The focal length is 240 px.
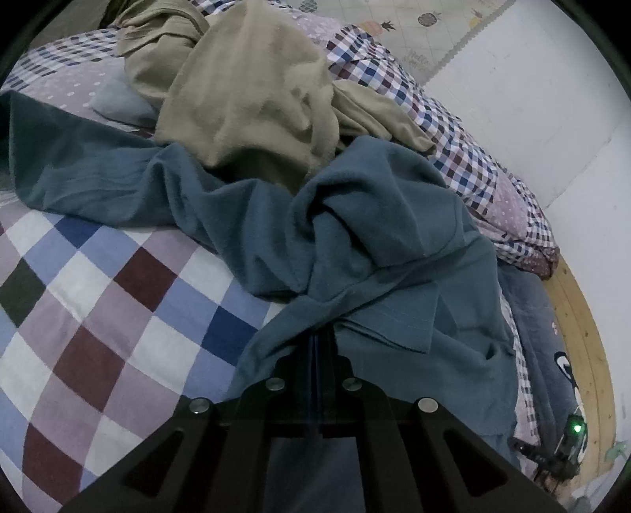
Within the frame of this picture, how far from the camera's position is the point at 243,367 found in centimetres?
9.8

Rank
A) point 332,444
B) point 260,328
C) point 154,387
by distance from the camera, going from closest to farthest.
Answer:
point 154,387
point 332,444
point 260,328

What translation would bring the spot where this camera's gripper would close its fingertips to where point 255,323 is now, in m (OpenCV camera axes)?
(-0.027, -0.009, -0.013)

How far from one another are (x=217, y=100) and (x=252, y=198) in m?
0.069

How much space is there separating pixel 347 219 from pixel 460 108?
1148 mm

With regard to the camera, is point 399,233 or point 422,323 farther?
point 422,323

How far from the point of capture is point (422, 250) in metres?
0.113

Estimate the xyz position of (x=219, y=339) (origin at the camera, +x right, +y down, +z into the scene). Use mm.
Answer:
(-41, 30, 101)

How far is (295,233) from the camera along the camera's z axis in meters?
0.111

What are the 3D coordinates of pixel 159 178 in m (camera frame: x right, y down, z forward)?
(-0.078, -0.049, 0.102)

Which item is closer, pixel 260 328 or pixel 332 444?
pixel 332 444

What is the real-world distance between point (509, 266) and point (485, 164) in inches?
19.57

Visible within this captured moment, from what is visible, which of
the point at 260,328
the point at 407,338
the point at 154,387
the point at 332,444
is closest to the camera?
the point at 154,387

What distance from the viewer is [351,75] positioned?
411 mm

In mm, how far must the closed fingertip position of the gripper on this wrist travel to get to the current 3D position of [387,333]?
47

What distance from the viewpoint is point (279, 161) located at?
5.02 inches

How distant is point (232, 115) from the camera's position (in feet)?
0.359

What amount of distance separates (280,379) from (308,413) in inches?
0.65

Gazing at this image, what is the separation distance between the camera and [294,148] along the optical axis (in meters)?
0.120

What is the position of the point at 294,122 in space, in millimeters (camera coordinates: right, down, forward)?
(-8, -80, 111)

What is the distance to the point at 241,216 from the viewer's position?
0.113m

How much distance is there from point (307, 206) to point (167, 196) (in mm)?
74

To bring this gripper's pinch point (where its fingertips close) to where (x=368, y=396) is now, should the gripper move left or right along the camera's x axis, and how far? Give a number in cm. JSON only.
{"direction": "right", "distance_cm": 1.9}

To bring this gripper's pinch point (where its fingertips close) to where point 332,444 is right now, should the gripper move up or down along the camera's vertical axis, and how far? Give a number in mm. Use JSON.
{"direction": "down", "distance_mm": 45}

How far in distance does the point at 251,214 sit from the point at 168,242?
45 mm

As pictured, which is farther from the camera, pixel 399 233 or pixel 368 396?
pixel 399 233

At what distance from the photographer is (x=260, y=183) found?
113mm
